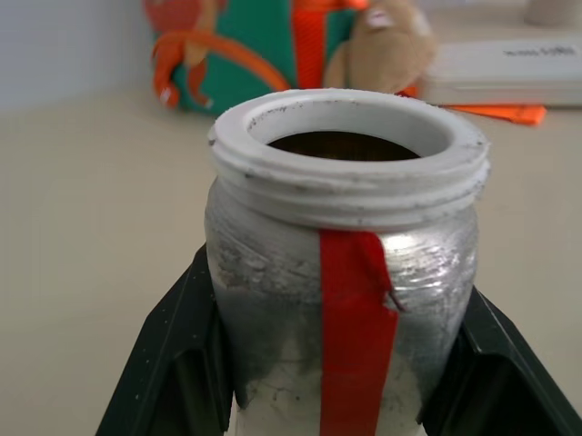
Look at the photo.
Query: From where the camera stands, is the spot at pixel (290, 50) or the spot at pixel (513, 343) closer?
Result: spot at pixel (513, 343)
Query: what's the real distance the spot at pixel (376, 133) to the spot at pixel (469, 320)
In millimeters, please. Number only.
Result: 38
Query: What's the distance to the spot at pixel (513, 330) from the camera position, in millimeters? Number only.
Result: 63
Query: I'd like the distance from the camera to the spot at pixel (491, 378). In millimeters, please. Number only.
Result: 59
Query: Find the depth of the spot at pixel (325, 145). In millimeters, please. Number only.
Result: 74
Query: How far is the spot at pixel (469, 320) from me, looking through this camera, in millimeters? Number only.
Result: 63
